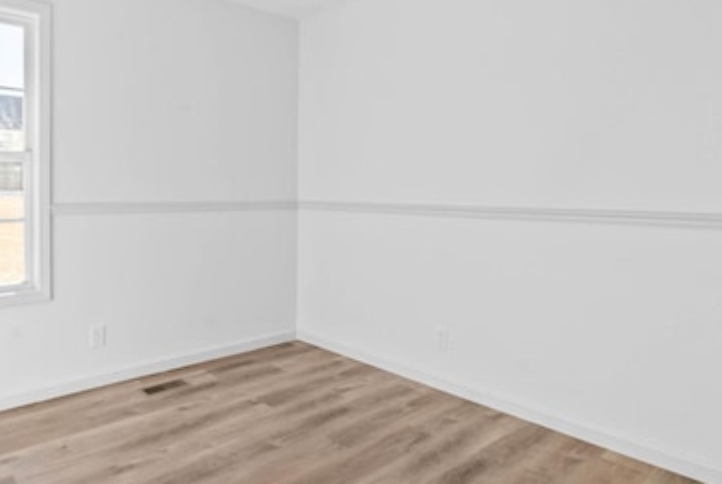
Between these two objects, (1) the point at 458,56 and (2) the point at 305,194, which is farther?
(2) the point at 305,194

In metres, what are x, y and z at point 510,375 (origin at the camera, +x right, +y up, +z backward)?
(0.78, -0.70, -3.19)

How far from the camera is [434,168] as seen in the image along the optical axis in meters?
3.44

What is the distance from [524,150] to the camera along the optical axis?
305cm

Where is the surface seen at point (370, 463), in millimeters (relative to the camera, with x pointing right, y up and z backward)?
(21, -957, -2528)

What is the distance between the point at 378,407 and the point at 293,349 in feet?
3.73

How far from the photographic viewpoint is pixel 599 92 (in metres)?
2.76

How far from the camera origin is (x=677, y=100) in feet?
8.36

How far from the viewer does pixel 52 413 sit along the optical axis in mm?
2766

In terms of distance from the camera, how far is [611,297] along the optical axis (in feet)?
9.23

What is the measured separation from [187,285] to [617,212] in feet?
8.35

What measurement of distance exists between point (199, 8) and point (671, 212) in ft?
9.69

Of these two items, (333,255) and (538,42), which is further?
(333,255)

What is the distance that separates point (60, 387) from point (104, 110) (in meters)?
1.62

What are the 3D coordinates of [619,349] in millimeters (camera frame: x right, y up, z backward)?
(1177, -483, -2813)

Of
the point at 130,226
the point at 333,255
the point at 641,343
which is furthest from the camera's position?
the point at 333,255

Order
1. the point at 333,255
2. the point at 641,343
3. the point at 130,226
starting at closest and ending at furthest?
1. the point at 641,343
2. the point at 130,226
3. the point at 333,255

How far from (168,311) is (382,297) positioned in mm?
1433

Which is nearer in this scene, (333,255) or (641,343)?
(641,343)

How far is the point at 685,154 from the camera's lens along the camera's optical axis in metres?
2.56

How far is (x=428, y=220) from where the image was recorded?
3.49 meters

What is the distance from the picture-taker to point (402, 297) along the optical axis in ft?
12.0

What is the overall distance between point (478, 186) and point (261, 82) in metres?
1.78
